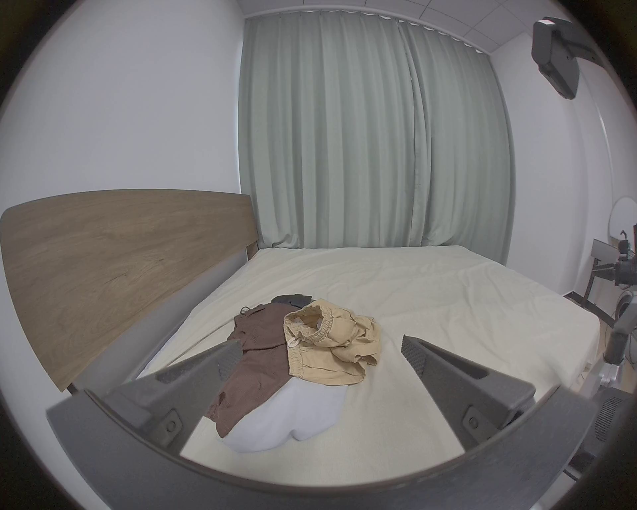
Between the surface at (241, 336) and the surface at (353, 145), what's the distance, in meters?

1.454 m

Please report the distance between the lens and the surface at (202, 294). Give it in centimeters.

72.1 cm

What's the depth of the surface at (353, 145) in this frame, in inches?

48.3 in

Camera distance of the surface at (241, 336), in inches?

16.4 in

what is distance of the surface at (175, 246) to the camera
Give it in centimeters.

54.7 cm

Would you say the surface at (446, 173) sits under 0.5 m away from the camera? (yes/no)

no

